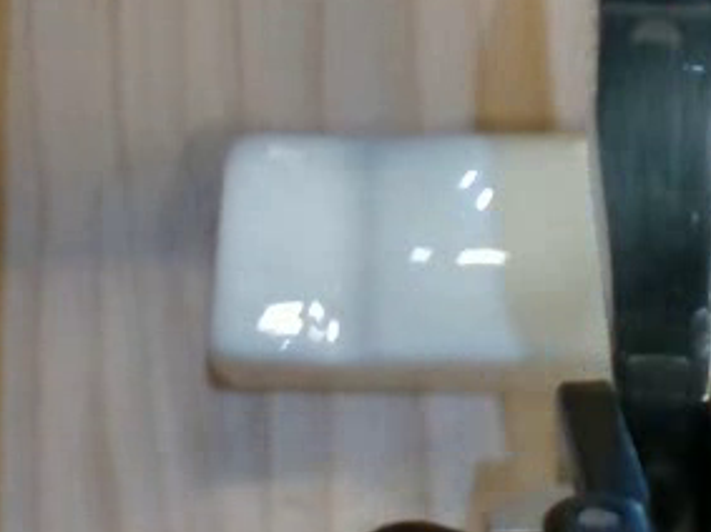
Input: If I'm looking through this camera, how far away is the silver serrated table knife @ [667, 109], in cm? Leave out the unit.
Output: 15.7
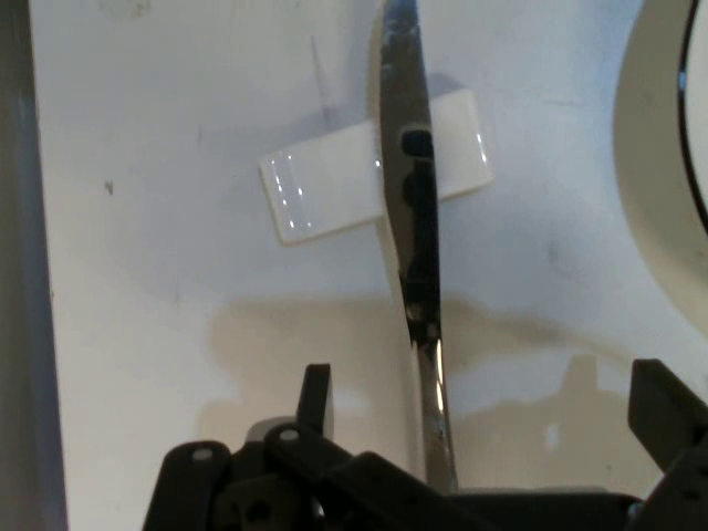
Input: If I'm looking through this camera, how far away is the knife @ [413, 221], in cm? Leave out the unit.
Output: 21.6
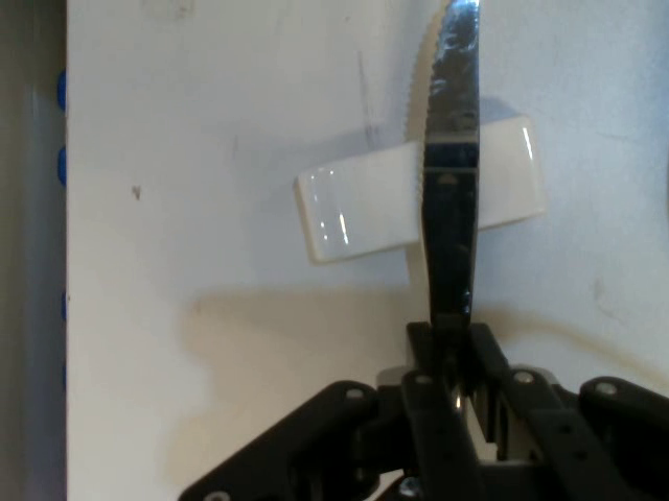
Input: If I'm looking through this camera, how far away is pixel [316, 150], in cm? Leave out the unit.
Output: 21.3
